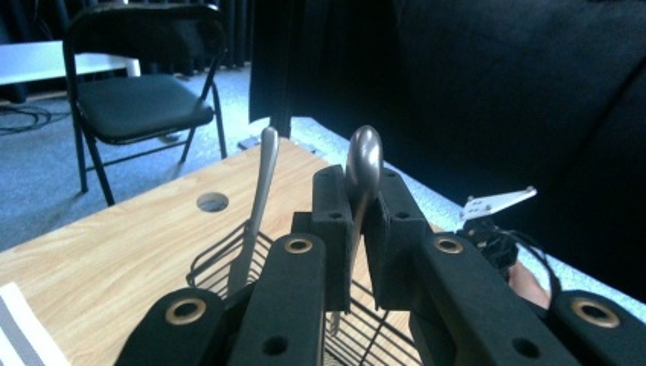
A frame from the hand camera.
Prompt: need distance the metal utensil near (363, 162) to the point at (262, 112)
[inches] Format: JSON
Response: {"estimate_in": 63.2}

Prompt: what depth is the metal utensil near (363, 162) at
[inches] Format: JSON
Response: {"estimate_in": 3.3}

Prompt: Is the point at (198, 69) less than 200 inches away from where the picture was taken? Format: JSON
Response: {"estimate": true}

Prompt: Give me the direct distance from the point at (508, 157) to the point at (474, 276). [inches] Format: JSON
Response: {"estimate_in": 51.6}

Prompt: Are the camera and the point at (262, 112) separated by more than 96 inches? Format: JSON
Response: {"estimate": false}

